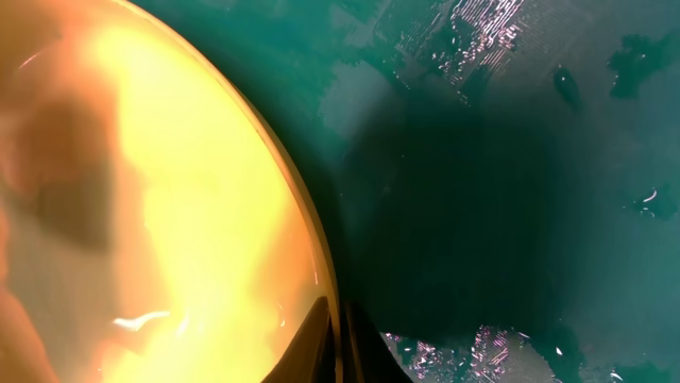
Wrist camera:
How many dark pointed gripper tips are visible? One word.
Two
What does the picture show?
A close view of a shiny, curved yellow-orange object beside a wet, dark green surface, with dark gripper tips at the bottom edge.
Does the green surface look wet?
Yes, it looks wet and shiny.
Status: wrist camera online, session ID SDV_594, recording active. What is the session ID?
The session ID is SDV_594.
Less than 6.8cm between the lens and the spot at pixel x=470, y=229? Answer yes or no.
no
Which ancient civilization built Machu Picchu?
The Inca
